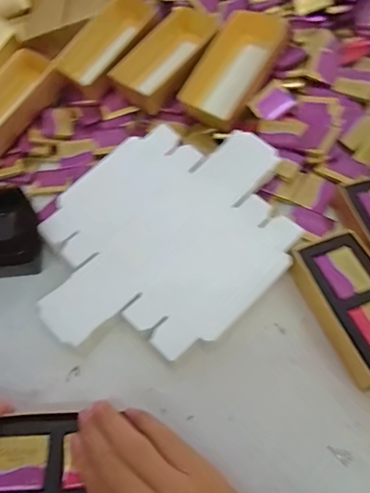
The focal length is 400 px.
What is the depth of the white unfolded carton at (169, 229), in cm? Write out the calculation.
Edge pixels: (41, 229), (303, 231)
Actual size: about 22.9 cm
Size in pixels = sqrt((303 - 41)^2 + (231 - 229)^2) = 262 px
Distance = focal length * actual size / size in pixels = 400 * 22.9 / 262 = 35.0 cm
